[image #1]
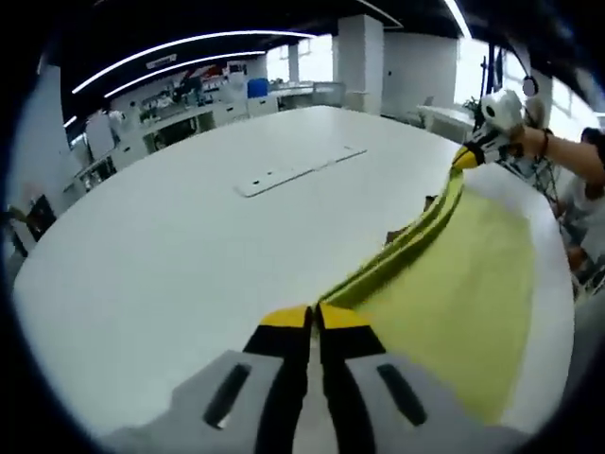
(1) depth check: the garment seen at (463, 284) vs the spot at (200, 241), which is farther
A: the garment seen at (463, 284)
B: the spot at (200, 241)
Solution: B
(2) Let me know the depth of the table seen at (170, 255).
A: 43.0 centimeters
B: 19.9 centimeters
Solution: B
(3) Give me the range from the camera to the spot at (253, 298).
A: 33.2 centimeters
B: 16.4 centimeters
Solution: B
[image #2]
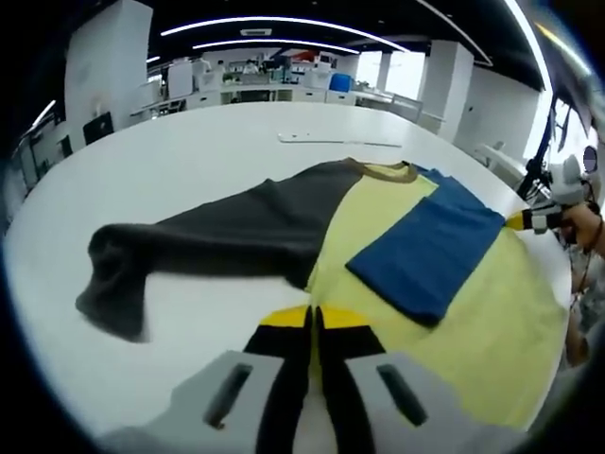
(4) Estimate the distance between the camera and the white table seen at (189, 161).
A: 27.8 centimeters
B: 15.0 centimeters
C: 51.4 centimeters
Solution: A
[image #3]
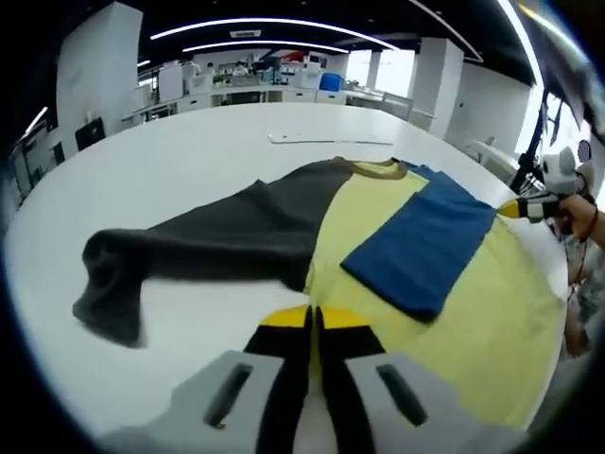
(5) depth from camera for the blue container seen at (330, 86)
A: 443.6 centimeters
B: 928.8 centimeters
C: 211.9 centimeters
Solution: C
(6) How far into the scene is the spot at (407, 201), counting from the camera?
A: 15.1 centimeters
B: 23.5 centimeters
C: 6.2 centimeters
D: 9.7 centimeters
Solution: B
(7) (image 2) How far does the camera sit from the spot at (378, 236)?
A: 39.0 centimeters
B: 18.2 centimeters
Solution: B
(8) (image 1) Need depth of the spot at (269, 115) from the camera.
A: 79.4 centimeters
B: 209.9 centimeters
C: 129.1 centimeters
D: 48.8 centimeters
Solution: A
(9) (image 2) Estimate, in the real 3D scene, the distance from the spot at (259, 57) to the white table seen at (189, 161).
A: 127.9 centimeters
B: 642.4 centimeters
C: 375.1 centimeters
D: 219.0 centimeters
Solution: B
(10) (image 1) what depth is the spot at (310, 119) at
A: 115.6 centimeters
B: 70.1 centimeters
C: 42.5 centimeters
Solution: B
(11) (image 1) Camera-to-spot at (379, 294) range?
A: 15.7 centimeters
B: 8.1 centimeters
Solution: A
